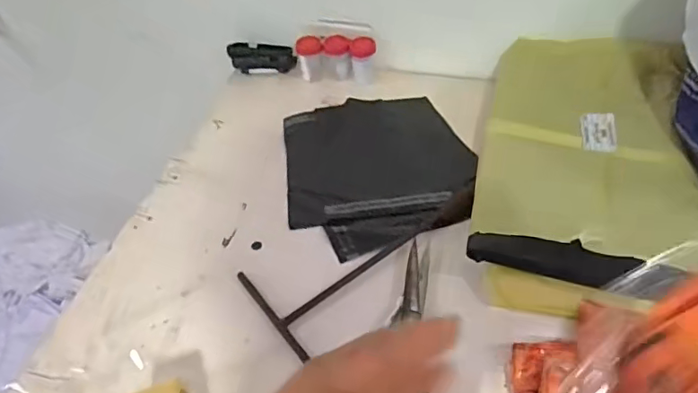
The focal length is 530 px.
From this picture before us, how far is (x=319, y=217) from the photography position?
69.6 cm

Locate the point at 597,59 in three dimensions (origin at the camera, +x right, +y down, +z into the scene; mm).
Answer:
(358, -197, 765)

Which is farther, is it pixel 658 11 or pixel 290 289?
pixel 658 11

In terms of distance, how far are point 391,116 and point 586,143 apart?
0.920 ft

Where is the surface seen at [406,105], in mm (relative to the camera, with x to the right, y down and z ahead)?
(92, -145, 842)

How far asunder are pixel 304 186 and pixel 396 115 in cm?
19.5

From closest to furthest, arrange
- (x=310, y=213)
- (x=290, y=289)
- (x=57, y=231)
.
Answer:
1. (x=290, y=289)
2. (x=310, y=213)
3. (x=57, y=231)

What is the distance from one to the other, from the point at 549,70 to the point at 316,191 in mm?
398

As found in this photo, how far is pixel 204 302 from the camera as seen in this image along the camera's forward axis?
61.7 centimetres

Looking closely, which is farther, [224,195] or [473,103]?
[473,103]

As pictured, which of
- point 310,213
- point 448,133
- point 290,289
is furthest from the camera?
point 448,133

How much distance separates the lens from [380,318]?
1.929 feet

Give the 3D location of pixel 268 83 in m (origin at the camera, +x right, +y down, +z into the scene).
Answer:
(-0.137, -0.192, 0.906)

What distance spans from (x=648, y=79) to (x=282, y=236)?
0.543 m

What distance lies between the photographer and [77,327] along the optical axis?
0.603m

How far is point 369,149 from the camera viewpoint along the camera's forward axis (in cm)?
76.7

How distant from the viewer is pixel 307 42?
88.9cm

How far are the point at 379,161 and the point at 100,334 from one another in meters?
0.413

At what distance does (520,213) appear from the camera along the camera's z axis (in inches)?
24.00

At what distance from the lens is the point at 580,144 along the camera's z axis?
0.677 m

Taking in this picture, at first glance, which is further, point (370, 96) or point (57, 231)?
point (57, 231)

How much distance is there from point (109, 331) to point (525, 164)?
538 mm

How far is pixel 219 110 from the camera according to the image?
87.9 centimetres
